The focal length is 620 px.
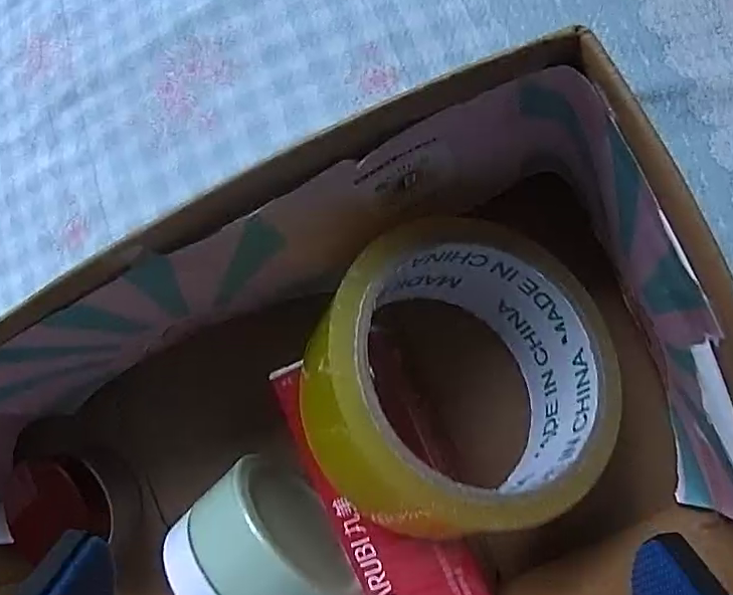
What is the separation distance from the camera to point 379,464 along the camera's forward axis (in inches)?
5.34

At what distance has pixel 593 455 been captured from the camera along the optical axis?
14.8cm

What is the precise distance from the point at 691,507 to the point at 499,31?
176 millimetres

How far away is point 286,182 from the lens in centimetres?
14.0

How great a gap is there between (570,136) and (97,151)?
0.638ft

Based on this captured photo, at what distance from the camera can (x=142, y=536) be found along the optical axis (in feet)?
0.733

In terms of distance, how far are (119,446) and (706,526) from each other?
0.214 meters

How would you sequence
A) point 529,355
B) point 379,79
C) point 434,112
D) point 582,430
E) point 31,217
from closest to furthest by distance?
point 434,112, point 582,430, point 529,355, point 379,79, point 31,217

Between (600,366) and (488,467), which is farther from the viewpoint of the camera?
(488,467)

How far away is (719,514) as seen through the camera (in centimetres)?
15.0

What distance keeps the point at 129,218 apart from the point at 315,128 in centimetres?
8.5

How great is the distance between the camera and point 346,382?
0.141 m

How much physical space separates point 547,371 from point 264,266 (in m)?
0.089

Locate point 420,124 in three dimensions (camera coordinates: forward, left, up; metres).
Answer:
(0.135, -0.012, 0.039)

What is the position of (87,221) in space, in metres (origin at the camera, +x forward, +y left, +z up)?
(0.244, 0.118, 0.034)

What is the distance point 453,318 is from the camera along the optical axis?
20.1 centimetres

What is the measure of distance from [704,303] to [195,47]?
0.216 metres

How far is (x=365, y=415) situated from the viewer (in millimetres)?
138

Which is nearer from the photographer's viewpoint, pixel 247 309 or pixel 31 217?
pixel 247 309

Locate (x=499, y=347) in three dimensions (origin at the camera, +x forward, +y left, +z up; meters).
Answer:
(0.197, -0.043, -0.016)

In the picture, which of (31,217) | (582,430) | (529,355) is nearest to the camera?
(582,430)

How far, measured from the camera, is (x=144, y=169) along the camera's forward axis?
0.783 feet

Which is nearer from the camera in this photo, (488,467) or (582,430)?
(582,430)
